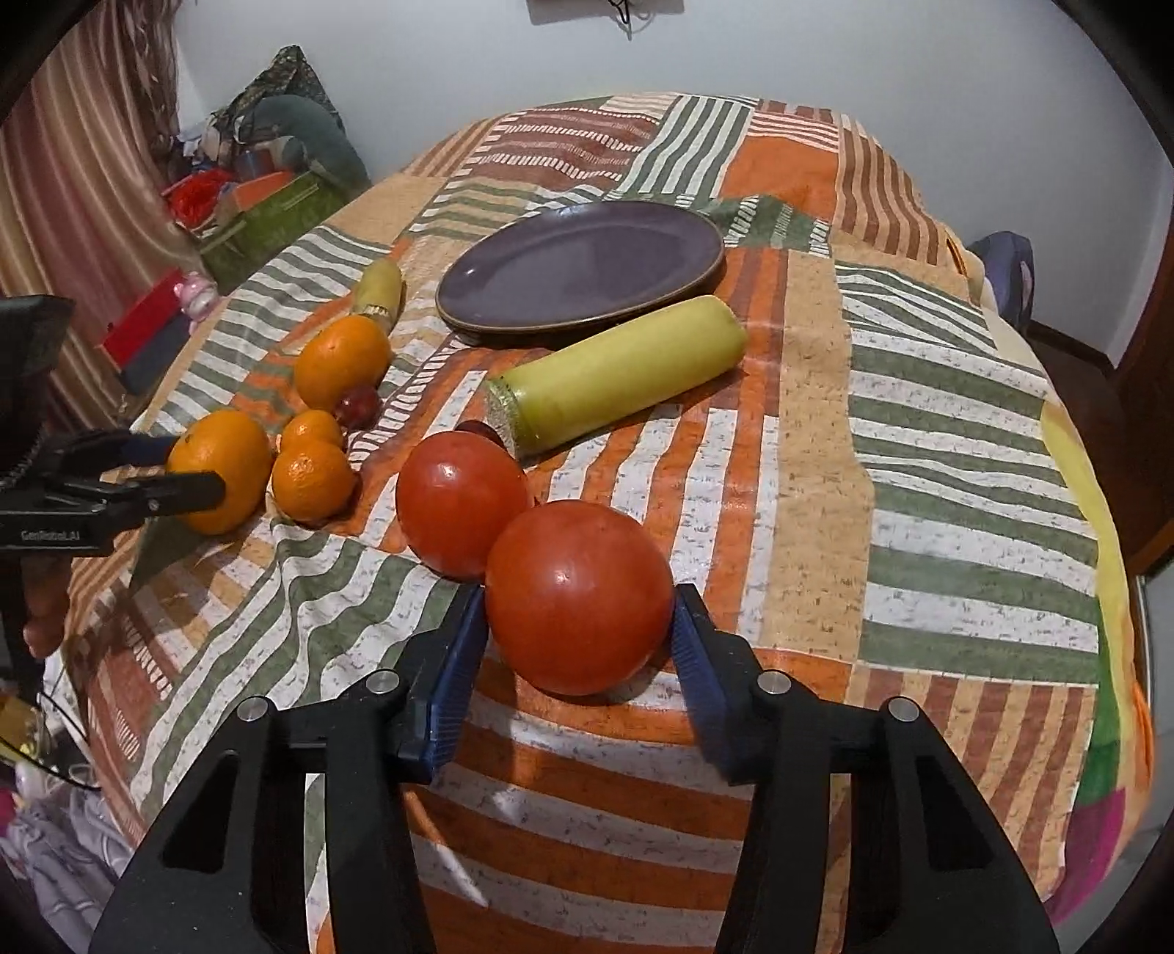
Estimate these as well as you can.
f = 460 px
the red tomato at (577,581) real width = 4 cm
the yellow fruit at (226,442)–the dark purple plate at (601,263) distance = 25 cm
distance the red tomato at (577,581) to the red fruit at (360,405) = 17 cm
